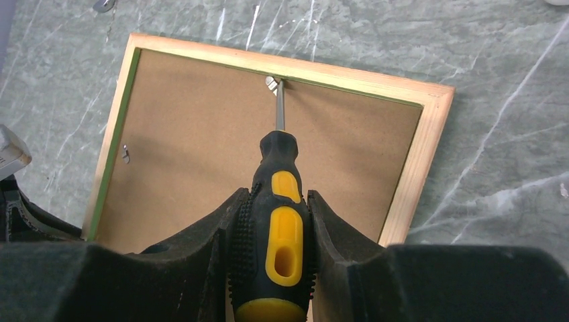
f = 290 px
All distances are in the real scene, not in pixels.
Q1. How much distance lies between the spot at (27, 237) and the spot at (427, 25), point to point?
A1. 395 millimeters

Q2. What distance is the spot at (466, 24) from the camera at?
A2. 198 millimeters

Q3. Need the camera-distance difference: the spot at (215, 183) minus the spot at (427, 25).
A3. 66 millimeters

